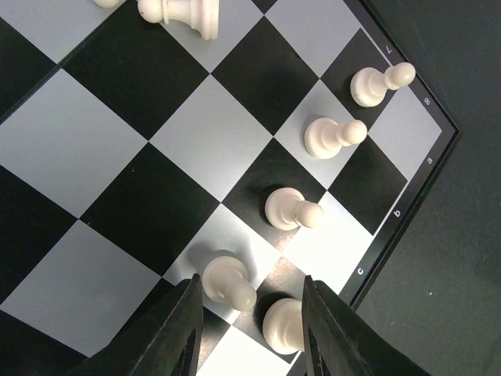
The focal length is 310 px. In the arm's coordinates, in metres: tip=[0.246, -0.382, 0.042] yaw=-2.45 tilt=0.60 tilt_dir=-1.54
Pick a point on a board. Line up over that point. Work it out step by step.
Board: pixel (150, 137)
Going straight down, the gripper lands at: (253, 295)
Error right in the picture ≈ -0.030 m
Error up in the picture ≈ 0.050 m
Picture right, in the arm's axes = (cos(yaw), sin(yaw)) = (cos(-2.45), sin(-2.45)) = (-0.770, -0.638)
Picture up, in the arm's axes = (-sin(yaw), cos(yaw)) = (0.638, -0.770)
Move = error right × picture right + error up × picture up = -0.030 × (-0.770, -0.638) + 0.050 × (0.638, -0.770) = (0.055, -0.019) m
New position = tip + move = (0.246, -0.382) + (0.055, -0.019) = (0.301, -0.401) m
Distance to move = √(0.055² + (-0.019)²) = 0.058 m
Already lined up (within 0.02 m)? 0.058 ≥ 0.02, so no
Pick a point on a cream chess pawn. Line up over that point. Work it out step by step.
Cream chess pawn: pixel (369, 85)
Going straight down, the gripper lands at: (253, 295)
Error right in the picture ≈ 0.051 m
Error up in the picture ≈ 0.074 m
Picture right, in the arm's axes = (cos(yaw), sin(yaw)) = (cos(-2.45), sin(-2.45)) = (-0.770, -0.638)
Picture up, in the arm's axes = (-sin(yaw), cos(yaw)) = (0.638, -0.770)
Move = error right × picture right + error up × picture up = 0.051 × (-0.770, -0.638) + 0.074 × (0.638, -0.770) = (0.008, -0.090) m
New position = tip + move = (0.246, -0.382) + (0.008, -0.090) = (0.254, -0.472) m
Distance to move = √(0.008² + (-0.090)²) = 0.090 m
Already lined up (within 0.02 m)? 0.090 ≥ 0.02, so no
